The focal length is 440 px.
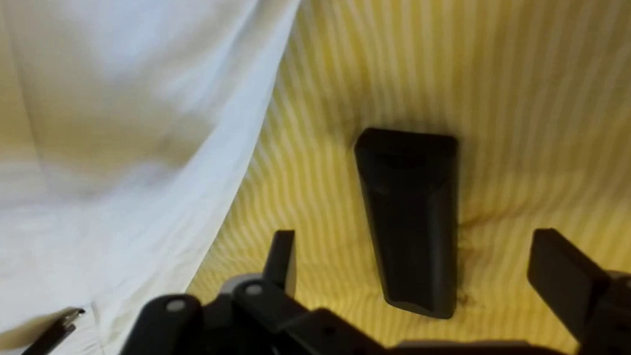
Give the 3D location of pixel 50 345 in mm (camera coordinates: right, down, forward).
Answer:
(-98, 63, 166)

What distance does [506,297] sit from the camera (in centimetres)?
28.4

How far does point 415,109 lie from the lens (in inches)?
8.39

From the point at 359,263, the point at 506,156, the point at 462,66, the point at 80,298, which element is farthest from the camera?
the point at 359,263

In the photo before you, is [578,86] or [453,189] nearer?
[578,86]

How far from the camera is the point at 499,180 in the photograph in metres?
0.226

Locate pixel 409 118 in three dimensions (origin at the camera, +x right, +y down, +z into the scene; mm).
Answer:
(47, -30, 218)

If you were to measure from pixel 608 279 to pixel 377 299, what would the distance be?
0.230 metres

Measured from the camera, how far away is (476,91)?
0.644ft

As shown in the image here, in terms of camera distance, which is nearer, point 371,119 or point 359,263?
point 371,119

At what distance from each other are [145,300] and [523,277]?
21.6 cm

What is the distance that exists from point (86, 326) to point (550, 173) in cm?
22.2

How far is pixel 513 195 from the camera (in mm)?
229

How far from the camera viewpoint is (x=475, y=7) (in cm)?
16.9

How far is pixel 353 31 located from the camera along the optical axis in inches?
7.53

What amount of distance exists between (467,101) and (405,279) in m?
0.137

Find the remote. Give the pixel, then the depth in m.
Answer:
(409, 228), 0.252 m

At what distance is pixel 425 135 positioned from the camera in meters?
0.219
